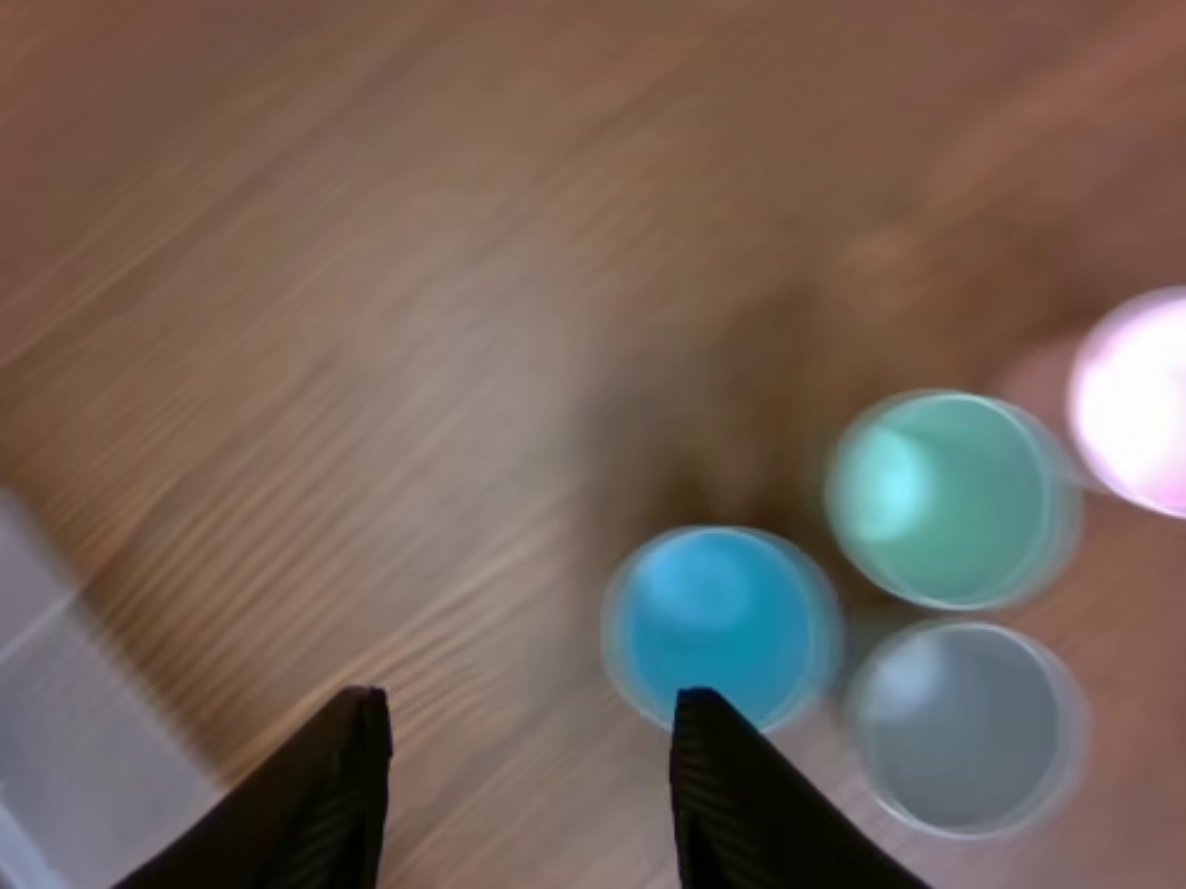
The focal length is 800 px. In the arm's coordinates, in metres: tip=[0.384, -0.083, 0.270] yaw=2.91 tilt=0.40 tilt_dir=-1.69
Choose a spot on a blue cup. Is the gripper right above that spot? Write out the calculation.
Blue cup: at (722, 616)
Where the gripper would land: (545, 499)
Error right in the image ≈ 0.067 m
Error up in the image ≈ -0.036 m
Image right, in the arm's axes = (cos(yaw), sin(yaw)) = (cos(2.91), sin(2.91)) = (-0.973, 0.230)
Image up, in the arm's axes = (-sin(yaw), cos(yaw)) = (-0.230, -0.973)
Move = error right × image right + error up × image up = 0.067 × (-0.973, 0.230) + (-0.036) × (-0.230, -0.973) = (-0.057, 0.050) m
Target = tip + move = (0.384, -0.083) + (-0.057, 0.050) = (0.327, -0.033) m
Distance to move = √((-0.057)² + 0.050²) = 0.076 m
Lined up (within 0.02 m)? 0.076 ≥ 0.02, so no
